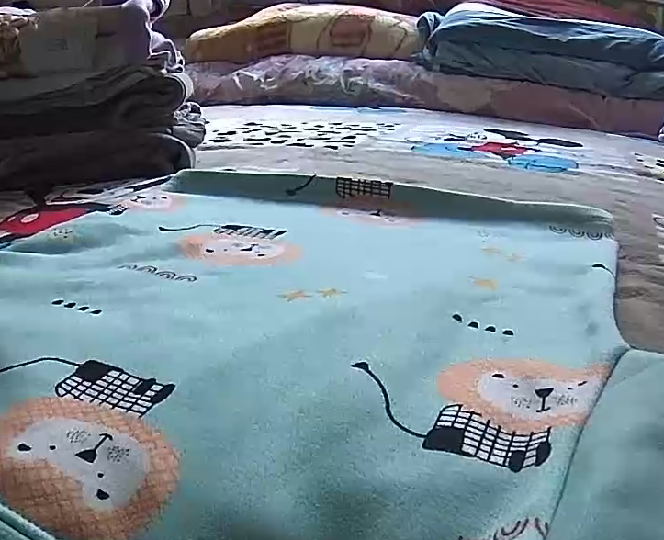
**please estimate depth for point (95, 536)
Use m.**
Relative to the camera, point (95, 536) sits at a depth of 0.149 m.

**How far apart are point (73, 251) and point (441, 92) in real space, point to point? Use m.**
In the real scene, point (73, 251) and point (441, 92) are separated by 1.046 m, point to point.

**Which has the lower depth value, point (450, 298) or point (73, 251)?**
Of point (450, 298) and point (73, 251), the shallower in depth is point (450, 298).

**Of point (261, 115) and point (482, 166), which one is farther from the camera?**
Between point (261, 115) and point (482, 166), the one that lies farther from the camera is point (261, 115).

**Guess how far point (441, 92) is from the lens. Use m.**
The estimated depth of point (441, 92) from the camera is 1.281 m.

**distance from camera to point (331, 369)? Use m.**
Measured from the camera, point (331, 369) is 0.224 m away.

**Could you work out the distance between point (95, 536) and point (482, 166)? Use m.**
Between point (95, 536) and point (482, 166), the distance is 0.548 m.

